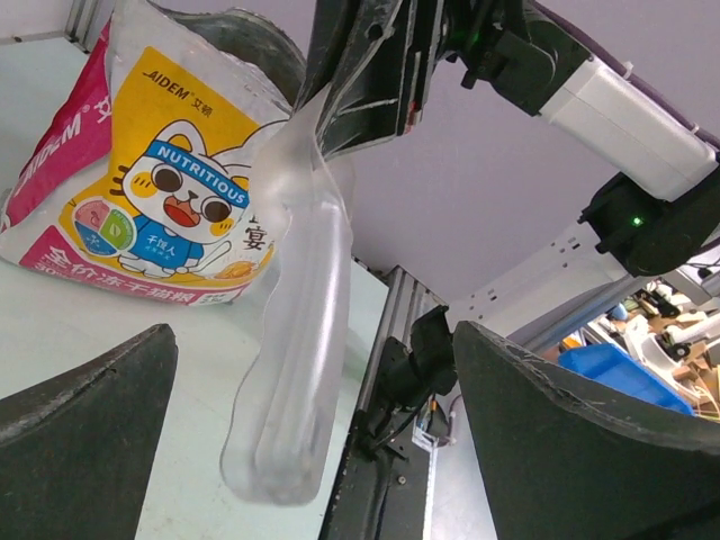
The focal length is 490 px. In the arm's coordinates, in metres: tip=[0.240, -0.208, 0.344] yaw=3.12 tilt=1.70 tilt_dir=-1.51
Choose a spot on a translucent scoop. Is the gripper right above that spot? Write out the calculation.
Translucent scoop: at (286, 398)
Spot straight below the gripper: (310, 328)
Gap right in the image: about -0.008 m
Gap up in the image: about -0.029 m
Image right, in the arm's axes = (cos(yaw), sin(yaw)) = (cos(3.12), sin(3.12)) = (-1.000, 0.022)
Image up, in the arm's axes = (-sin(yaw), cos(yaw)) = (-0.022, -1.000)
Move = gap right * image right + gap up * image up = -0.008 * (-1.000, 0.022) + (-0.029) * (-0.022, -1.000) = (0.009, 0.029) m
Target = tip + move = (0.240, -0.208) + (0.009, 0.029) = (0.249, -0.179) m
Distance to move = sqrt(0.009^2 + 0.029^2) = 0.030 m
Lined up (within 0.02 m)? 0.030 >= 0.02, so no
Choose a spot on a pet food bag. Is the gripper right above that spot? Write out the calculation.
Pet food bag: at (127, 218)
Spot straight below the gripper: (310, 328)
Gap right in the image: about -0.067 m
Gap up in the image: about 0.247 m
Image right, in the arm's axes = (cos(yaw), sin(yaw)) = (cos(3.12), sin(3.12)) = (-1.000, 0.022)
Image up, in the arm's axes = (-sin(yaw), cos(yaw)) = (-0.022, -1.000)
Move = gap right * image right + gap up * image up = -0.067 * (-1.000, 0.022) + 0.247 * (-0.022, -1.000) = (0.062, -0.248) m
Target = tip + move = (0.240, -0.208) + (0.062, -0.248) = (0.302, -0.456) m
Distance to move = sqrt(0.062^2 + (-0.248)^2) = 0.256 m
Lined up (within 0.02 m)? 0.256 >= 0.02, so no
